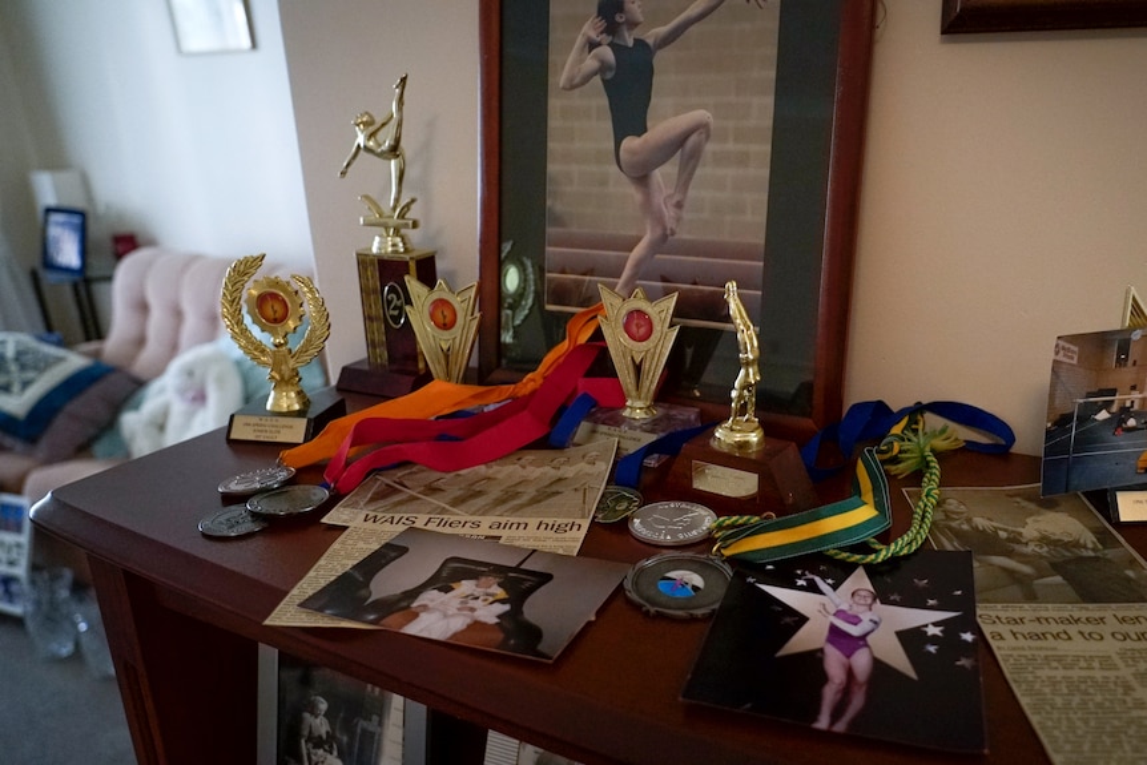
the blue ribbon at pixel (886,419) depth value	633 millimetres
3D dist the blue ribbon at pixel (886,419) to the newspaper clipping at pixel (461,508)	276 millimetres
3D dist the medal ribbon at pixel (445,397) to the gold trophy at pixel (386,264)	110 millimetres
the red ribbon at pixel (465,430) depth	639 millimetres
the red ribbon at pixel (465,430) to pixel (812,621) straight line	266 millimetres
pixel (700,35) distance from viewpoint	621 millimetres
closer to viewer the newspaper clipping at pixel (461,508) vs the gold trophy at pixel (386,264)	the newspaper clipping
